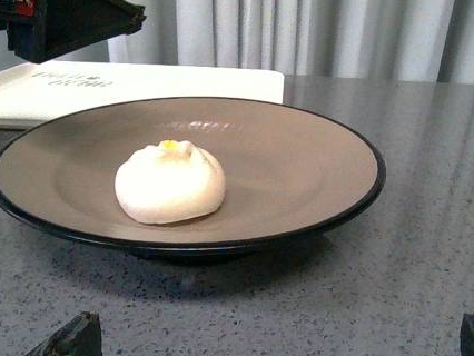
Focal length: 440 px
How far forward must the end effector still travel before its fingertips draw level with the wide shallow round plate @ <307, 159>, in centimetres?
19.9 cm from the fingertips.
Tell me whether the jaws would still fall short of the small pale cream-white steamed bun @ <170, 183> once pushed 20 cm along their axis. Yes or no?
No.
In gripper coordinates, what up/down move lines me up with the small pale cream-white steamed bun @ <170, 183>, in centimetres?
Move the gripper 2.1 cm down.
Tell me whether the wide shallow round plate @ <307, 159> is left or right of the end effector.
I'd say right.
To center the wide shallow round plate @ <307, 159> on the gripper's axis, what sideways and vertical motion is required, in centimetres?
Move the gripper 3.9 cm right and 3.8 cm down.
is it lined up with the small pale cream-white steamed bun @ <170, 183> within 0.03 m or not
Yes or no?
No.
